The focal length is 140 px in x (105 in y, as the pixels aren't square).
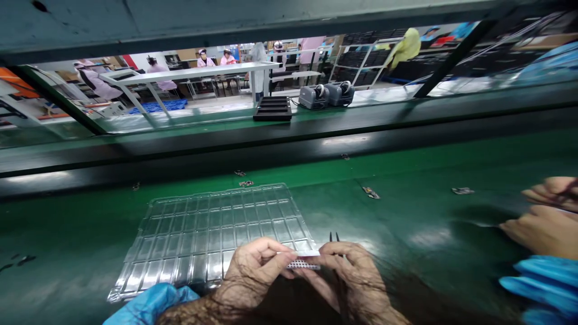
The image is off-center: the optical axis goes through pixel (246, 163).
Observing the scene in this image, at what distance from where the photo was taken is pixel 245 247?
0.634ft

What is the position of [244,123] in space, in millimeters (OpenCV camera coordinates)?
(-10, -311, 835)

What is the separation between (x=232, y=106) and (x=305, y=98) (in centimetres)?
50.1

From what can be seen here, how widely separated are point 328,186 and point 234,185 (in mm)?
286

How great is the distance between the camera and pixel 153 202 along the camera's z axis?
0.420m

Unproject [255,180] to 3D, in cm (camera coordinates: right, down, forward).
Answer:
(3.1, 7.6, 47.2)

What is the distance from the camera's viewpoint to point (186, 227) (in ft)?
1.153

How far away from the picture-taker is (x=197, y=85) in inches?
158.32

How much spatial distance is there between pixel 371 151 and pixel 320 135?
21.8 cm

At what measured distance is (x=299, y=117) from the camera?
2.740 feet

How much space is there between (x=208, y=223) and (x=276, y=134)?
678 mm

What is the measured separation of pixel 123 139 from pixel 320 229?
1070 millimetres

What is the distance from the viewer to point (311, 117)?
83.9 cm

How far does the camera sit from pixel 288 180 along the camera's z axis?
0.460 m

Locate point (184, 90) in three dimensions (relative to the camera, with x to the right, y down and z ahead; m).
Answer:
(-1.587, -2.513, 3.669)

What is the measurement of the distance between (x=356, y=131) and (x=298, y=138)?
11.64 inches

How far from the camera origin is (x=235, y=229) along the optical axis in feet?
1.095

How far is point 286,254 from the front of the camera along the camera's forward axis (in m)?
0.195
